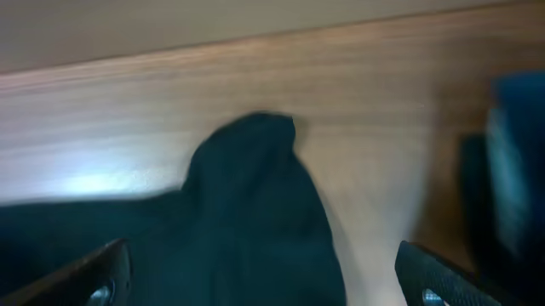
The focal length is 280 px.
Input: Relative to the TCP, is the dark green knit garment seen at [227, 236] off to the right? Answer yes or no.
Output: No
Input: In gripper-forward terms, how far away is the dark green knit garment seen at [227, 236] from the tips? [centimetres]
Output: 15.3 centimeters
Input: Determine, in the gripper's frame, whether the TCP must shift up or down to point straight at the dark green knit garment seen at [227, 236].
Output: Down
